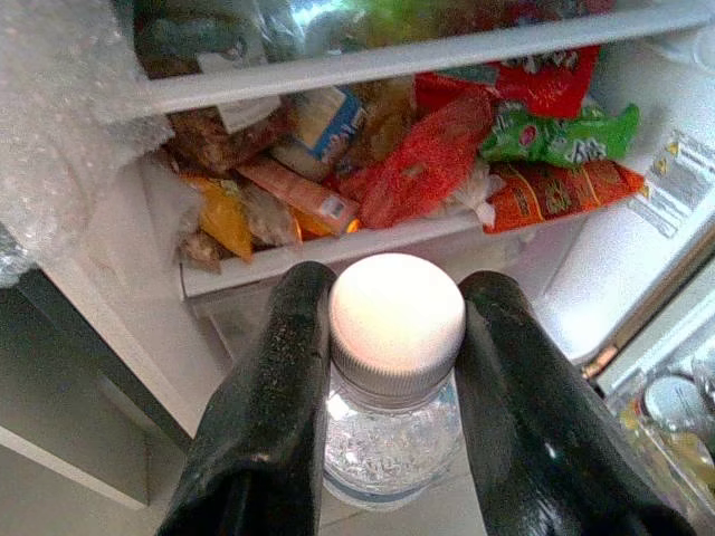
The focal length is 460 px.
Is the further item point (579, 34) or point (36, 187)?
point (579, 34)

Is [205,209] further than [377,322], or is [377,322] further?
[205,209]

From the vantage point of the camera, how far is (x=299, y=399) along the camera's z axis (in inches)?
2.39

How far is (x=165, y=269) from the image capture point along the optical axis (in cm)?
34.4

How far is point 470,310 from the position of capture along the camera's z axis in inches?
3.33

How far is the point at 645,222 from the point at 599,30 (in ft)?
0.728

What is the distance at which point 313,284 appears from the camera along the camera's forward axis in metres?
0.088

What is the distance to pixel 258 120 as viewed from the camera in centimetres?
35.3

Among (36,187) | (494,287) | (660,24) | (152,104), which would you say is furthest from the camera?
(660,24)

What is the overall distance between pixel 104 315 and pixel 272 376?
0.207 metres

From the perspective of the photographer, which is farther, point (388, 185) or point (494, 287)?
point (388, 185)

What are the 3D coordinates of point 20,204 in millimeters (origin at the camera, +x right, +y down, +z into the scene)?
(-131, -24, 174)

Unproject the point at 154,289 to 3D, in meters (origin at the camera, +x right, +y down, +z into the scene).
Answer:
(-0.141, 0.016, 0.310)

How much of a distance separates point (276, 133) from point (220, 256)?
0.113 m

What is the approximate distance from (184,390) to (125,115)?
19.4 cm

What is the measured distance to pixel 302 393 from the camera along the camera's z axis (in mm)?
61

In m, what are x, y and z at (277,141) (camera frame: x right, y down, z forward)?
(-0.070, -0.106, 0.385)

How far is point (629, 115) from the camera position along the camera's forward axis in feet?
1.240

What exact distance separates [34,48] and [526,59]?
0.350m

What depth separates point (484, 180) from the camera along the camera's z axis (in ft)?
1.310

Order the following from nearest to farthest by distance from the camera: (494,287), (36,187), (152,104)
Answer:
(494,287), (36,187), (152,104)

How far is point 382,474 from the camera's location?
4.51 inches
